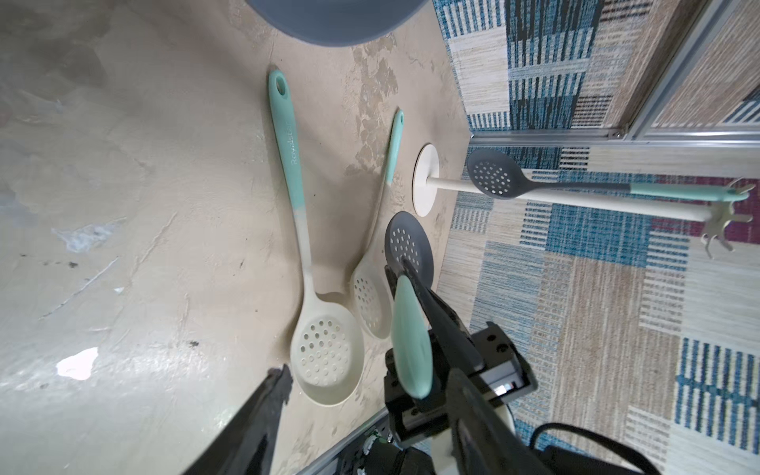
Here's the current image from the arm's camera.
Advance the TCP 3 inches along its approach direction: would it remain short of the large cream skimmer at pixel (x=325, y=354)?

yep

Give the lateral move that would center the gripper on the large cream skimmer at pixel (x=325, y=354). Roughly is fine.

2 inches left

